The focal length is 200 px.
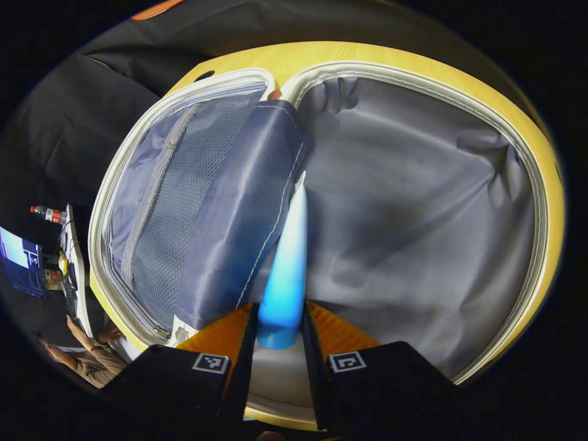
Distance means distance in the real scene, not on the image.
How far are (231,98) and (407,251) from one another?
21.7 centimetres

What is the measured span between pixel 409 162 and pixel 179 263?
0.21m

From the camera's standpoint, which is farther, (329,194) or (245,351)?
(329,194)

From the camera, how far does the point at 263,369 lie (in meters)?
0.11

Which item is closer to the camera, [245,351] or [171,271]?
[245,351]

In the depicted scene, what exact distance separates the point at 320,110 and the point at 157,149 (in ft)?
0.59

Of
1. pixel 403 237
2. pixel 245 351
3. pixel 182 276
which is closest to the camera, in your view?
pixel 245 351

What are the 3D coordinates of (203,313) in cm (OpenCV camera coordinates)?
(-5.1, 6.0, 9.0)

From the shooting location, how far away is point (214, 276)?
94mm

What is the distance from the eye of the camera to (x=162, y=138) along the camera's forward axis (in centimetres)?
16.7

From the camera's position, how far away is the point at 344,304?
0.13 meters

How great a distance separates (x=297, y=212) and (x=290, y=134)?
59 mm

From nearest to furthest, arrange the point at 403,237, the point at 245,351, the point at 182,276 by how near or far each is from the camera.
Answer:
the point at 245,351, the point at 182,276, the point at 403,237

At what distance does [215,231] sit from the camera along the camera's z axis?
9.7 cm

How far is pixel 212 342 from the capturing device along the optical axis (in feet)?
0.24

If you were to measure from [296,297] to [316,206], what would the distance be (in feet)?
0.24

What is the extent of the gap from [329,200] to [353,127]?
81 mm

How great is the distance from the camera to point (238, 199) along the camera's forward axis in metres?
0.10

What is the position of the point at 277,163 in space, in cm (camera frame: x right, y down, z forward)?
(-1.0, -3.9, 11.1)

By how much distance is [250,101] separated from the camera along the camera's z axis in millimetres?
137

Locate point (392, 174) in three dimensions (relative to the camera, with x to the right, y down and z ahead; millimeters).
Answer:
(79, -41, 138)

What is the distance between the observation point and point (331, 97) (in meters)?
0.13
